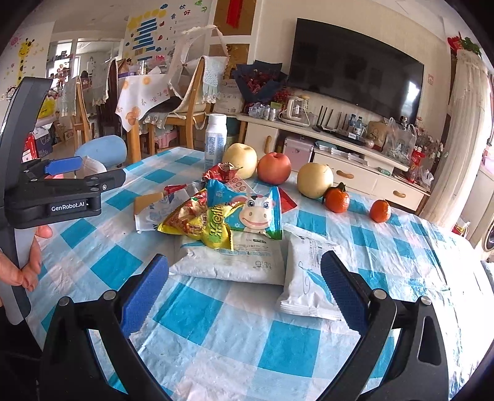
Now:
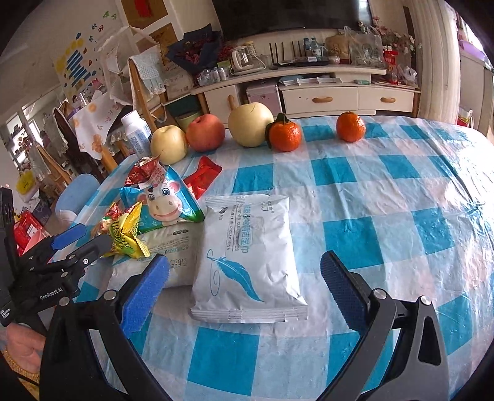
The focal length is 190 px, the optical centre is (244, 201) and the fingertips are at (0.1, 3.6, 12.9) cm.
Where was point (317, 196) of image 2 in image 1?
[355, 251]
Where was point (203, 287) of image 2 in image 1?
[298, 286]
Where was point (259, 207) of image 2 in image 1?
[325, 244]
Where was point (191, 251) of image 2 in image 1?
[274, 259]
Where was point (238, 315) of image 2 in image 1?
[315, 311]
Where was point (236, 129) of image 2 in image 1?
[308, 180]
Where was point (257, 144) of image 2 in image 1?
[314, 197]
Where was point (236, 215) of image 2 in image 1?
[312, 244]
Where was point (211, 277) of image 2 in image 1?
[304, 280]
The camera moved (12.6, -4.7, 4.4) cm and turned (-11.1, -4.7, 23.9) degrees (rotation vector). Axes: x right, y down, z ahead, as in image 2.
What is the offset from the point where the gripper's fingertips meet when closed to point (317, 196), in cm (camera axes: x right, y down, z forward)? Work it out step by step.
Same point in image 1: (355, 251)
Lens distortion: too large to triangulate
Depth ~ 21.1 cm
Right of the camera ~ 8.7 cm
Down from the camera ~ -0.5 cm
Offset = (right, down, depth) - fingertips = (8.7, -0.5, 21.1) - (0.1, 3.6, 12.9) = (8.6, -4.1, 8.2) cm
Between the fingers? no
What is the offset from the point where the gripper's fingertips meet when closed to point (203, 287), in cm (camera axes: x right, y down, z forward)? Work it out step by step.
Same point in image 1: (298, 286)
Lens distortion: too large to triangulate
Depth ~ 13.7 cm
Right of the camera ~ -3.2 cm
Down from the camera ~ 6.9 cm
Offset = (right, down, depth) - fingertips = (-3.2, 6.9, 13.7) - (0.1, 3.6, 12.9) = (-3.3, 3.3, 0.8) cm
Between the fingers? no
